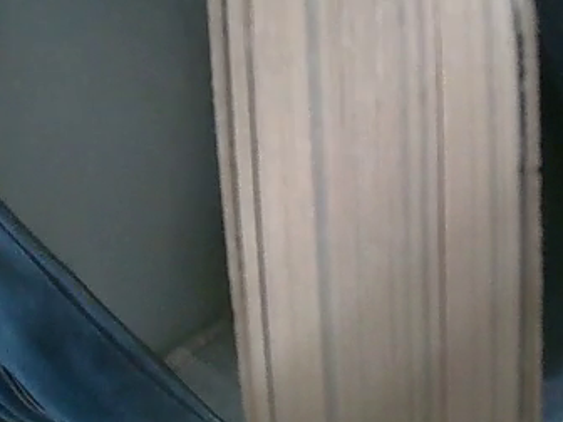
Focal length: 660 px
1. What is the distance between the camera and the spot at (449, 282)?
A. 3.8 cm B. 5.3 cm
B. 5.3 cm
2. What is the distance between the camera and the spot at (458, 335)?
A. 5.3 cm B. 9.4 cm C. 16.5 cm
A. 5.3 cm
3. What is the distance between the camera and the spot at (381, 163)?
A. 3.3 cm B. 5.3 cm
B. 5.3 cm
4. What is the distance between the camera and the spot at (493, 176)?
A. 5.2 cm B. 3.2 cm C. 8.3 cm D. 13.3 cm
A. 5.2 cm
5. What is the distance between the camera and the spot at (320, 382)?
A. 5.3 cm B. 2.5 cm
A. 5.3 cm
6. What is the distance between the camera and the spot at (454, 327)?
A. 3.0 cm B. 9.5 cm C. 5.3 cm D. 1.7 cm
C. 5.3 cm
